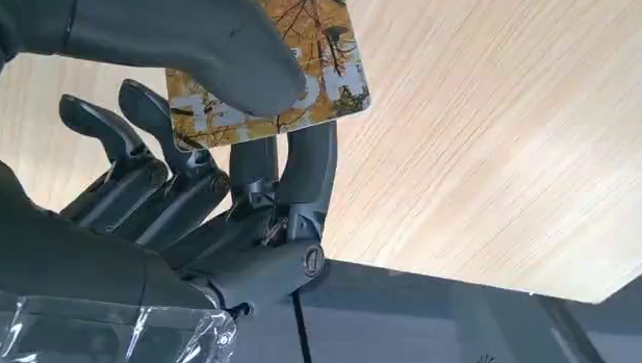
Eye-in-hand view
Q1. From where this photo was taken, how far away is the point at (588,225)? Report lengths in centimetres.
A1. The point at (588,225) sits about 38cm away.

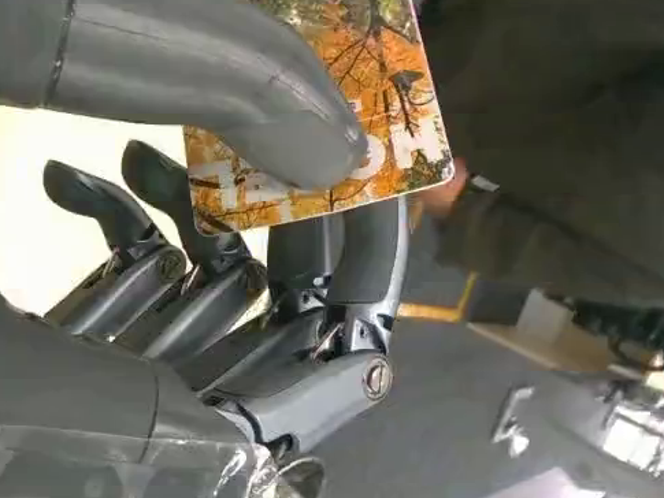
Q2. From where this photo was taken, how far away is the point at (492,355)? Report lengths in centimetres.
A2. The point at (492,355) sits about 295cm away.

